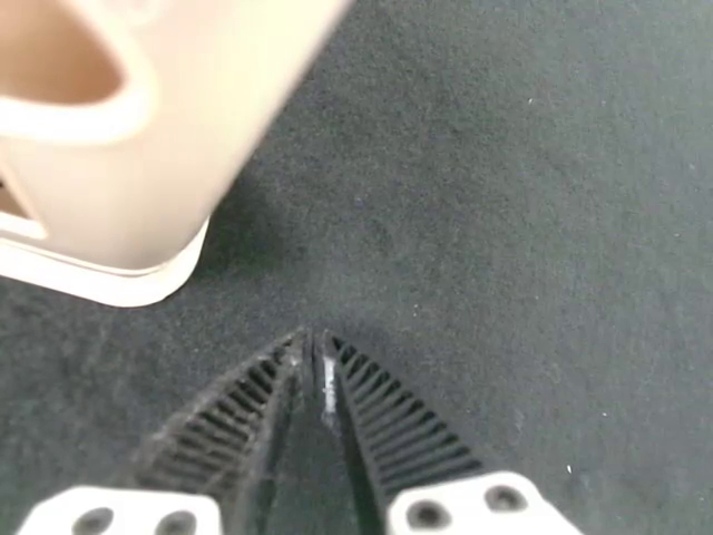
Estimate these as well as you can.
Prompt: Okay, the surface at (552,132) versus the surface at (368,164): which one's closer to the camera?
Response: the surface at (368,164)

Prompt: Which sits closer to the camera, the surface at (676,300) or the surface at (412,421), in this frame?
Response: the surface at (412,421)

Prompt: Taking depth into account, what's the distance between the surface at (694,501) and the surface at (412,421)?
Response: 15.2 cm

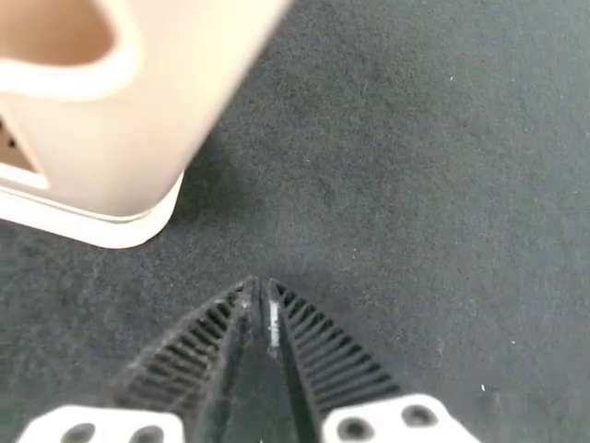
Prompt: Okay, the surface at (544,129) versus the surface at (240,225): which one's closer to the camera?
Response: the surface at (240,225)

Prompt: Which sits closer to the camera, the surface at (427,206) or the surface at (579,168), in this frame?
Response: the surface at (427,206)

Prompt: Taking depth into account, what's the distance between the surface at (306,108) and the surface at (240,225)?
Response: 5.3 cm

